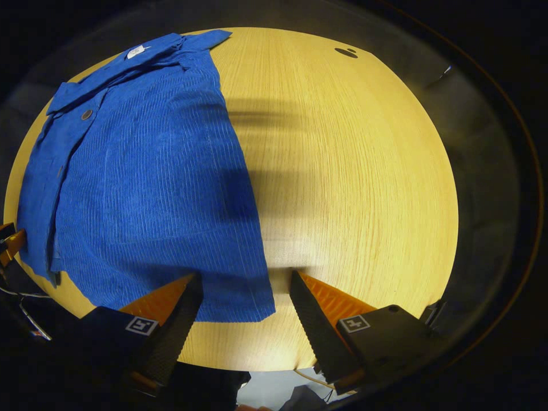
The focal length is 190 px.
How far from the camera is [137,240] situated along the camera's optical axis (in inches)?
4.58

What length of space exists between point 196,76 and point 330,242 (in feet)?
0.820

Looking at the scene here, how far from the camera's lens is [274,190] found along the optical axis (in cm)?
14.4

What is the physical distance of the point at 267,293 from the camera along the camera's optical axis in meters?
0.129

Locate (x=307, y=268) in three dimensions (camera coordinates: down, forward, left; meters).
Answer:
(0.056, 0.136, -0.028)

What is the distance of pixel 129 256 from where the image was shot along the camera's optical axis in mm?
112

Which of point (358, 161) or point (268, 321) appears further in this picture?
point (358, 161)

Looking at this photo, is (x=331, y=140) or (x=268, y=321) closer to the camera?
(x=268, y=321)

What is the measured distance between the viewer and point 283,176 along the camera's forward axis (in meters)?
0.147

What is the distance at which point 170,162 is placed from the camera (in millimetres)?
131

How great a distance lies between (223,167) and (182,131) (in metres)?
0.060

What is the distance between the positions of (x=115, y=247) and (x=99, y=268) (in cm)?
3.9

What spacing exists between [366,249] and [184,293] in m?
0.151

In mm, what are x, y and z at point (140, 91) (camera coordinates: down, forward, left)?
(-169, 140, 157)

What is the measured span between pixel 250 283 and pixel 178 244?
65 mm

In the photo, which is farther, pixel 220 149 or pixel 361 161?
pixel 361 161

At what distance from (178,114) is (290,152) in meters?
0.116

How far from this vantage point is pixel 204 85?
0.503ft

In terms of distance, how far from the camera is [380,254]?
5.79 inches

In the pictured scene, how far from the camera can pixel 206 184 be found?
5.28 inches

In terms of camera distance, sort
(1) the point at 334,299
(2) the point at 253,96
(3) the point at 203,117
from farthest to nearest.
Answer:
(2) the point at 253,96
(3) the point at 203,117
(1) the point at 334,299

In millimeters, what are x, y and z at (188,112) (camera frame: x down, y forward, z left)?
(-105, 142, 77)

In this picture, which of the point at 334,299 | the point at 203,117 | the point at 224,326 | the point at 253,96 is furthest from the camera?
the point at 253,96
